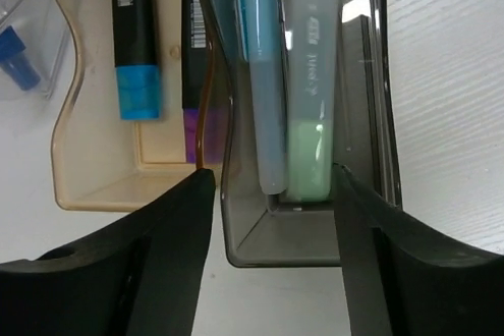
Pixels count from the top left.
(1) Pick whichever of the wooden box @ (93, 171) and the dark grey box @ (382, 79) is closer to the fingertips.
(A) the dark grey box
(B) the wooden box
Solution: (A)
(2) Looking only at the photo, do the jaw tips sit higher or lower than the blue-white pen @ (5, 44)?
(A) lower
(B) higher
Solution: (A)
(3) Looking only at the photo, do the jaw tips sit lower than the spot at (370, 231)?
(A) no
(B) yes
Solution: (A)
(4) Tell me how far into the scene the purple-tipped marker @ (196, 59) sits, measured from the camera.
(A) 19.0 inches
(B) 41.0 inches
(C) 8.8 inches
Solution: (C)
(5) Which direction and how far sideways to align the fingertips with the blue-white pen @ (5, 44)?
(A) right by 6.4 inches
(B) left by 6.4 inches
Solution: (B)
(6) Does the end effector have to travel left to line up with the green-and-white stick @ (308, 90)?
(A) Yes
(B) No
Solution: (B)
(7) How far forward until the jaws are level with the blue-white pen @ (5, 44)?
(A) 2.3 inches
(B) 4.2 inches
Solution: (B)
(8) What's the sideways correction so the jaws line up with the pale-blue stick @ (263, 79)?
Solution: Left by 0.3 inches
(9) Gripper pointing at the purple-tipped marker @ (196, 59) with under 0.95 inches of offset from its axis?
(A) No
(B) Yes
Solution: (A)
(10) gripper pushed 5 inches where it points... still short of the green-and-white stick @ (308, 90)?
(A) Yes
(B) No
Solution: (B)
